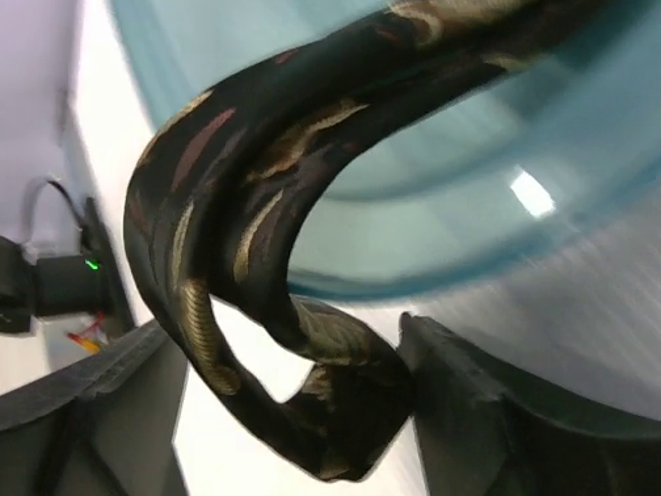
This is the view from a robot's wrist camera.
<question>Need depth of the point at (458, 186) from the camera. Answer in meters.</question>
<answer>0.153 meters</answer>
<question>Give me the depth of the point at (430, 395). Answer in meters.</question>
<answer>0.122 meters</answer>
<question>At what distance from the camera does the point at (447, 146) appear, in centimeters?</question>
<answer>15.5 centimeters</answer>
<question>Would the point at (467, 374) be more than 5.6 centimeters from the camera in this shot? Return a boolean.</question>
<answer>true</answer>
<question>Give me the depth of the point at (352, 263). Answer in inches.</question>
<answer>7.7 inches</answer>
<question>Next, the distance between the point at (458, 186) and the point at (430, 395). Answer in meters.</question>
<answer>0.062 meters</answer>
